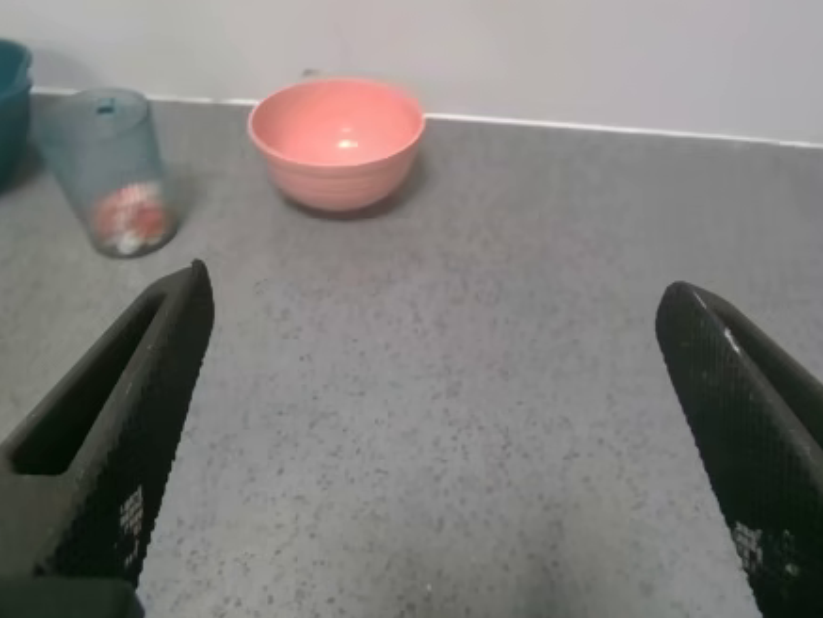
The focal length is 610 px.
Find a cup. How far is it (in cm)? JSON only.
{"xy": [110, 172], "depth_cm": 43.8}
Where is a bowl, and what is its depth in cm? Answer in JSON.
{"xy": [334, 142], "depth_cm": 58.0}
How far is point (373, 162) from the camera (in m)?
0.469
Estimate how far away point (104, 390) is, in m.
0.093
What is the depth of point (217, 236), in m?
0.519
